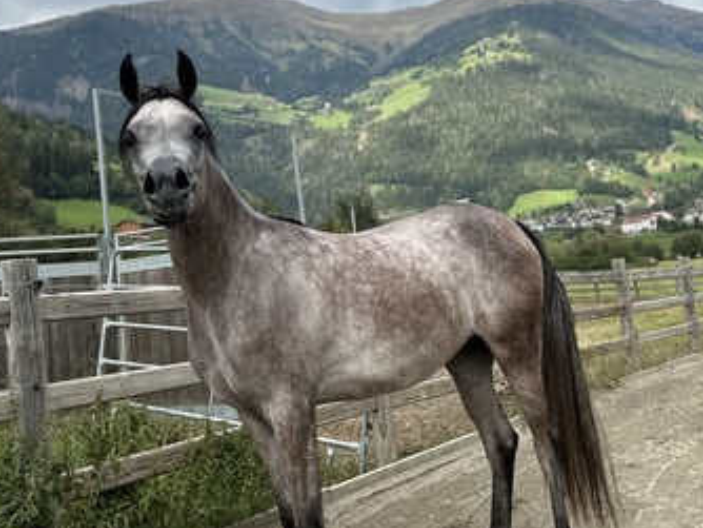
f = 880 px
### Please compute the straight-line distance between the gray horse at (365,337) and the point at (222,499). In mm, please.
~1263 millimeters

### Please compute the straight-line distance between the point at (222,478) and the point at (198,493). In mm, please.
~132 millimeters

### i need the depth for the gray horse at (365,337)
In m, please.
~2.984 meters

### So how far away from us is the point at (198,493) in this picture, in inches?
~144.8 inches

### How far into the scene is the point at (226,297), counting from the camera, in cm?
~278.1 centimeters

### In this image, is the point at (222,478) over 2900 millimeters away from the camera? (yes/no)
yes

